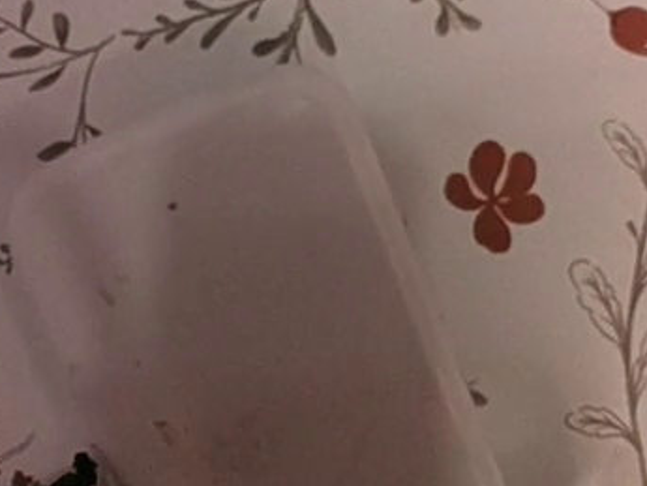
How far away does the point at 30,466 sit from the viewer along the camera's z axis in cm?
10.6

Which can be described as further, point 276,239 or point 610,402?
point 610,402

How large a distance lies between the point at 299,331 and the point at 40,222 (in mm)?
40

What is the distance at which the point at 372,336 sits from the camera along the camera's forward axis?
3.39 inches

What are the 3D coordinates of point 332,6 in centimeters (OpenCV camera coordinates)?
(0.1, -3.8, 9.7)

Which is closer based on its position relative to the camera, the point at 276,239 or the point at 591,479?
the point at 276,239

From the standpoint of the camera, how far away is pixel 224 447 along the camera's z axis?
0.286ft

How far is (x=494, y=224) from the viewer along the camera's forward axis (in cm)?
10.1

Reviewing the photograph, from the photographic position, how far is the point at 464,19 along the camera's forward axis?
3.84 inches

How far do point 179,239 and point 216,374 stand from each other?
1.9 centimetres

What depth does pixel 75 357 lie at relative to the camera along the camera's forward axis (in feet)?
0.284

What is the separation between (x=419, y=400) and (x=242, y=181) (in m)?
0.039

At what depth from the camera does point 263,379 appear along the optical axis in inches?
3.39

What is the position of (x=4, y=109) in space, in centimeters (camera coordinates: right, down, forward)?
(-5.5, -2.2, 9.9)

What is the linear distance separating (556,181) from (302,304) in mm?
47

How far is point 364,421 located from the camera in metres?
0.087

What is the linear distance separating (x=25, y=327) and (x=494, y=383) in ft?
0.265

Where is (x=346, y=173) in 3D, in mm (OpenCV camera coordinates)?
(3, -9, 85)

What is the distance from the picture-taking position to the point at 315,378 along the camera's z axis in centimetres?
8.6

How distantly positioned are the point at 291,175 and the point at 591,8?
0.197 feet
